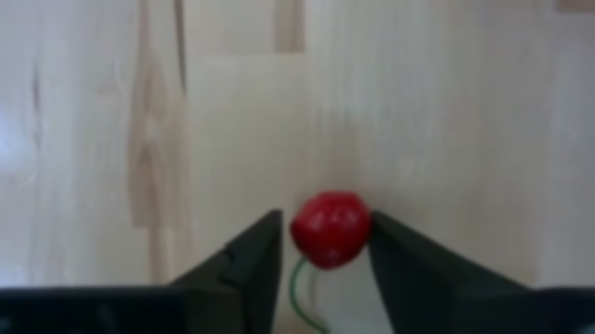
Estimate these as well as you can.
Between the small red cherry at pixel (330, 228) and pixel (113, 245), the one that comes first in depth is the small red cherry at pixel (330, 228).
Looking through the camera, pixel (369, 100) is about 11.1 centimeters away.
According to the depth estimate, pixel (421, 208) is 11.2 centimeters from the camera.
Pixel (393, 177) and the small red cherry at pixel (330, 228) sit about 3.4 centimeters from each other.
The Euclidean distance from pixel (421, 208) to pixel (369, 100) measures 4.4 centimeters.
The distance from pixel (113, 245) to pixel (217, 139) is 5.7 centimeters.
